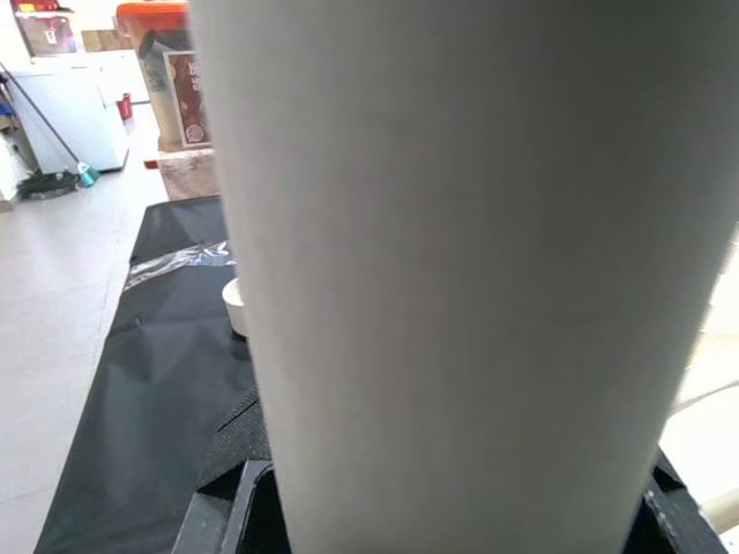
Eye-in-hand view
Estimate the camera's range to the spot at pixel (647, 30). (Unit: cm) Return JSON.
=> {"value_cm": 3.5}
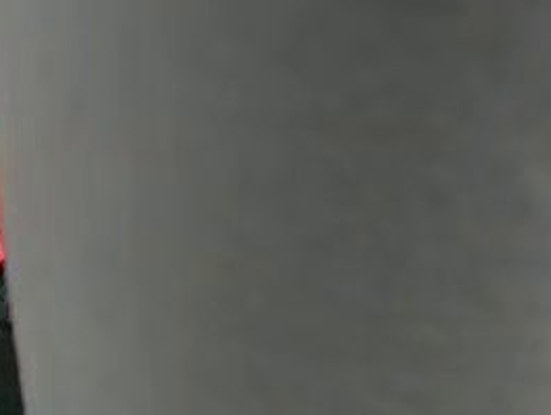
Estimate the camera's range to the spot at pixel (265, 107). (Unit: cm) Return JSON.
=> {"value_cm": 4.4}
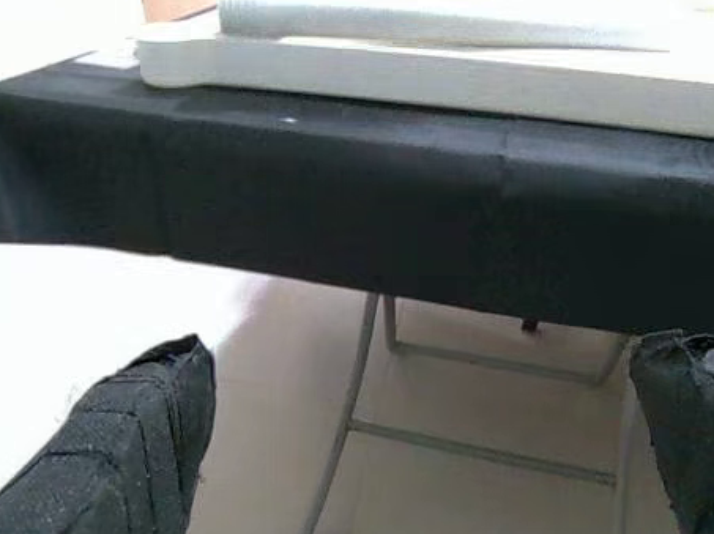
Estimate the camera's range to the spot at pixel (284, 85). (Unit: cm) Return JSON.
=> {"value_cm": 48.7}
